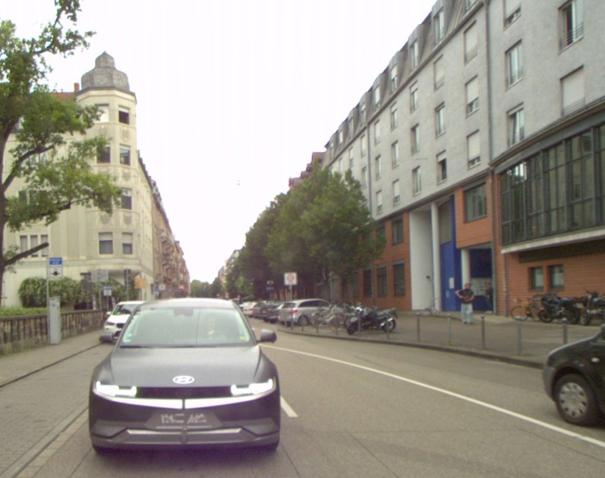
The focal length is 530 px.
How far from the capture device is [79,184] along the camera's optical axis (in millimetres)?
26342

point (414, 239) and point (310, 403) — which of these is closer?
point (310, 403)

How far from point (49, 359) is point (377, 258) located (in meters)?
27.2

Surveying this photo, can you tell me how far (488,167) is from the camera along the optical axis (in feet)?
94.4

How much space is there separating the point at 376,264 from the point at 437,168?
7797 mm

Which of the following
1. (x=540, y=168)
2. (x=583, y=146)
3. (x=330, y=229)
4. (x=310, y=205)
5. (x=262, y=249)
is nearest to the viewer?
(x=583, y=146)

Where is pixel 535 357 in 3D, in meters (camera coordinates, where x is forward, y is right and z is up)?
(14.14, 5.57, -3.03)

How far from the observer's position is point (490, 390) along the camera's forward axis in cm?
1017

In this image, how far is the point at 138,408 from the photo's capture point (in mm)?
4397

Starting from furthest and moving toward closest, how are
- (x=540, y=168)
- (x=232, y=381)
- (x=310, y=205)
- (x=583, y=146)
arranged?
1. (x=310, y=205)
2. (x=540, y=168)
3. (x=583, y=146)
4. (x=232, y=381)

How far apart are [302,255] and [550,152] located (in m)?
24.8

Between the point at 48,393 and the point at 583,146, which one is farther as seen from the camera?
the point at 583,146

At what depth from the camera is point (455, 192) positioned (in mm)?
32374

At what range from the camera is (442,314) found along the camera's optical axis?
31.5 m

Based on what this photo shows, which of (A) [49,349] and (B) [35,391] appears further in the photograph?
(A) [49,349]

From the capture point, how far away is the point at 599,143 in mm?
20141

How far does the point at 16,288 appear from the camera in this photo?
3922cm

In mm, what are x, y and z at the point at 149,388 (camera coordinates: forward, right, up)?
(4535, -1410, -1360)

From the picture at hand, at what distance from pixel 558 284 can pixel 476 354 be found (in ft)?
33.6

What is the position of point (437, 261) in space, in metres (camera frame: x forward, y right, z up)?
(34.70, 7.85, -1.61)

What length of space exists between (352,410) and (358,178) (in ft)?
141

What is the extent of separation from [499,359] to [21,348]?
13.7 m

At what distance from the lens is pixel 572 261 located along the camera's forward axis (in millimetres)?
22633
